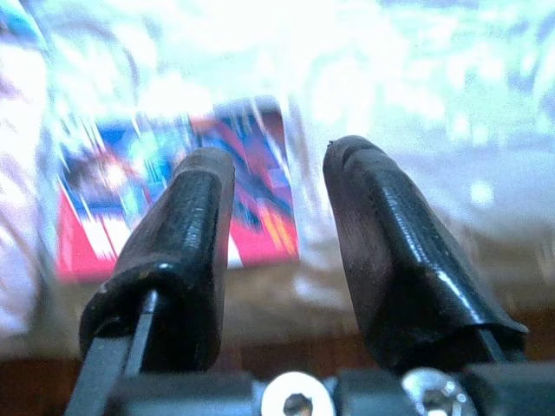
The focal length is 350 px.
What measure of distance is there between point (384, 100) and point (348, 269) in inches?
13.84

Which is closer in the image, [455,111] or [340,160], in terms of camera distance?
[340,160]

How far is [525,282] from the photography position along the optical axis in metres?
0.357

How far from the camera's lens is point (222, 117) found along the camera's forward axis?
0.366 m

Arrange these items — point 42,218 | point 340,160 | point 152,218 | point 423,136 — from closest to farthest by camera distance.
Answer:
point 152,218 < point 340,160 < point 42,218 < point 423,136

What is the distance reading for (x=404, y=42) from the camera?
1.374ft

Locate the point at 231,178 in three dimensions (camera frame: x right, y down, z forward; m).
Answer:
(-0.010, -0.006, 0.084)

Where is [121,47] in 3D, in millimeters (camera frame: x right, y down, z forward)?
(-178, -184, 403)

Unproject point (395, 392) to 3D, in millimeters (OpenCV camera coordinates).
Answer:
(18, 28, 51)

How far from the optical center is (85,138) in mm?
356

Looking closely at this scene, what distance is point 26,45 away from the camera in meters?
0.369

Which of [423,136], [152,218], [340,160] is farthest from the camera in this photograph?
[423,136]

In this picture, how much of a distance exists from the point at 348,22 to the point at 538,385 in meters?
0.459

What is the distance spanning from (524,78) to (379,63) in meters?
0.171

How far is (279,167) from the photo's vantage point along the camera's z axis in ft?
1.124

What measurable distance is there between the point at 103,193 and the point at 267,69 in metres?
0.225

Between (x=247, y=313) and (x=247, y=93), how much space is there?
0.778 ft

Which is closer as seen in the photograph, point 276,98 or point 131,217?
point 131,217

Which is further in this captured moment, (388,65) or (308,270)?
(388,65)

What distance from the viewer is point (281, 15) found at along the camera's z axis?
431mm

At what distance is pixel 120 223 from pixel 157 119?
119 mm

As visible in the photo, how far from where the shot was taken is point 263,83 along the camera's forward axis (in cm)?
39.2

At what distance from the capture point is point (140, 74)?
0.391 meters
